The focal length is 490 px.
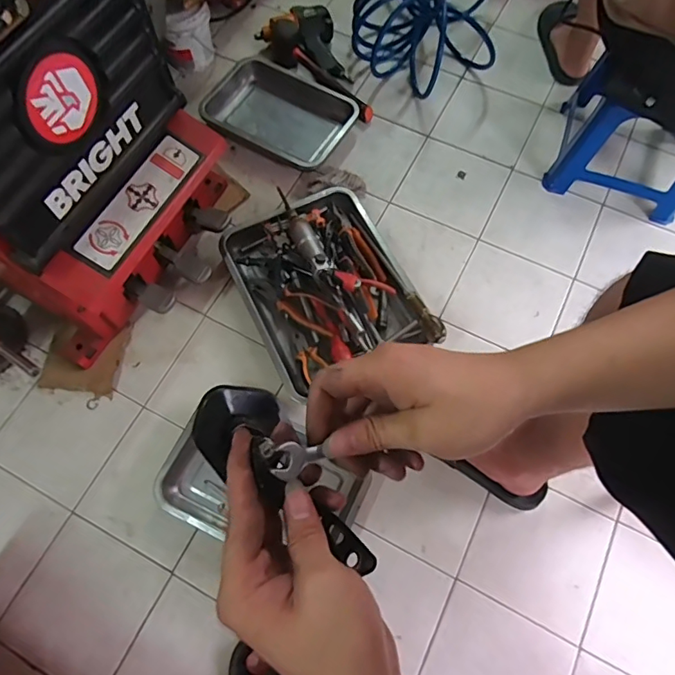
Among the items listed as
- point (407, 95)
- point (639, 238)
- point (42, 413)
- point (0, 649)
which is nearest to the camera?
point (0, 649)

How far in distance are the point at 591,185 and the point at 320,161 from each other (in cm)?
57.6

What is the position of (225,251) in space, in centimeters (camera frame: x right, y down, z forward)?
(-21.5, -16.5, 94.4)

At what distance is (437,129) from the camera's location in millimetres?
1134

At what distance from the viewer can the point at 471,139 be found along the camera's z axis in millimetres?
1124

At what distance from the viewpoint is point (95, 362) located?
896 mm

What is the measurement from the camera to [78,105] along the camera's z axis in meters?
0.599

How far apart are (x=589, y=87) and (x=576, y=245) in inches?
15.38

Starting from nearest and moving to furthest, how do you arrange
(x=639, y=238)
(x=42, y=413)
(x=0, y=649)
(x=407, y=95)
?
(x=0, y=649) → (x=42, y=413) → (x=639, y=238) → (x=407, y=95)

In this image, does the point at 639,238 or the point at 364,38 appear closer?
the point at 639,238

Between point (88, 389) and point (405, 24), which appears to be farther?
point (405, 24)

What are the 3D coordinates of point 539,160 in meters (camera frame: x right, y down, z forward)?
(0.449, -0.393, 1.093)

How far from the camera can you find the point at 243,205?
41.67 inches

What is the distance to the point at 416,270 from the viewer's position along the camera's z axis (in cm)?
97.2

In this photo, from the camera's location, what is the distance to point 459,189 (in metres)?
1.066

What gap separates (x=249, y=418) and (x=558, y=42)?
1.301 meters

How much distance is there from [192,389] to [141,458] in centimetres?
14.6

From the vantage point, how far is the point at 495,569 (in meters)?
0.790

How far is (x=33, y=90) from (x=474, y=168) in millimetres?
846

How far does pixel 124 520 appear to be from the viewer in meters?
0.826

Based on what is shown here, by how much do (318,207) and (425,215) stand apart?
0.226 m

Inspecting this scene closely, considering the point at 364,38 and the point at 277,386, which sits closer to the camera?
the point at 277,386

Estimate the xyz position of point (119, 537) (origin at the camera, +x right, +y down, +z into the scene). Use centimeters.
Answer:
(-35.9, 33.0, 81.1)
